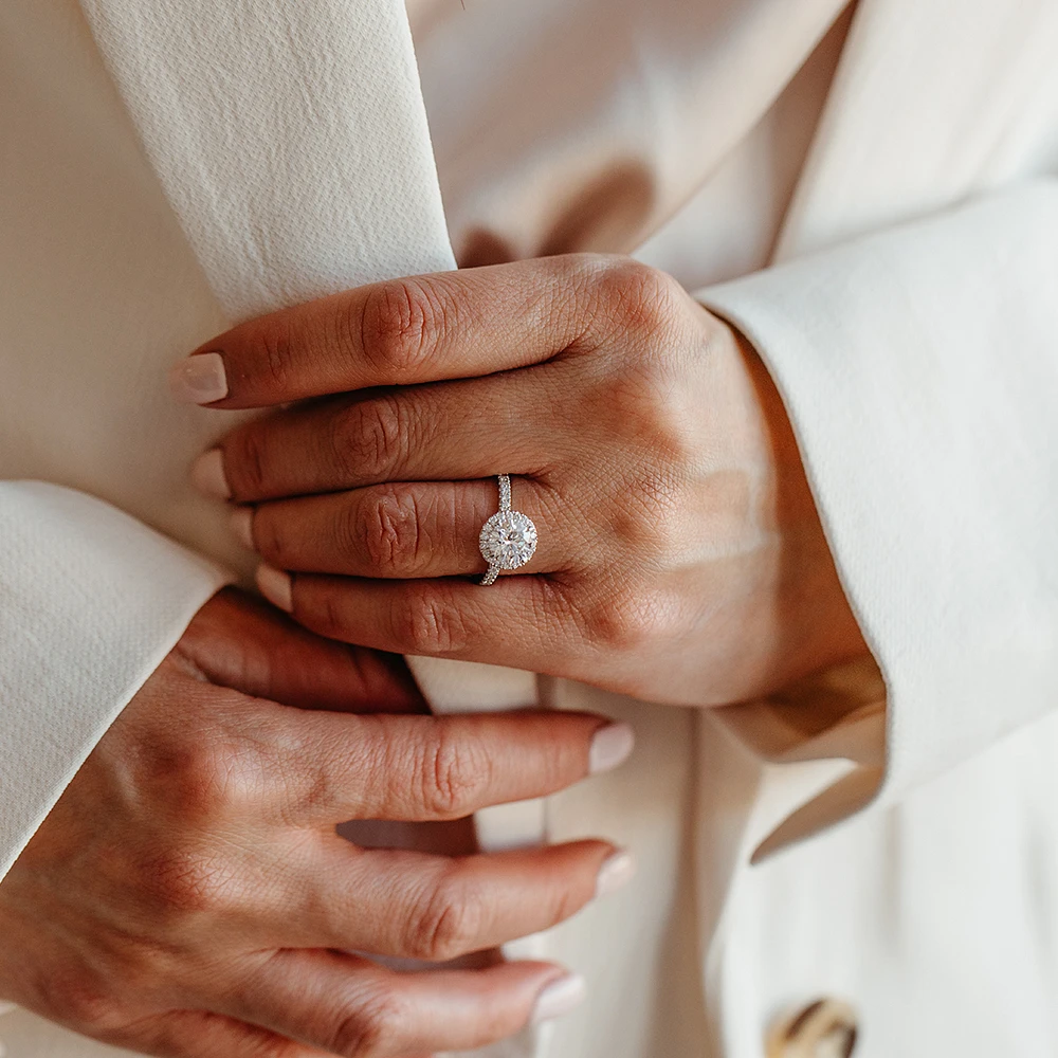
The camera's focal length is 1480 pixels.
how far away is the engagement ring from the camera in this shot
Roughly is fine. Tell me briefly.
Somewhere near 10in.
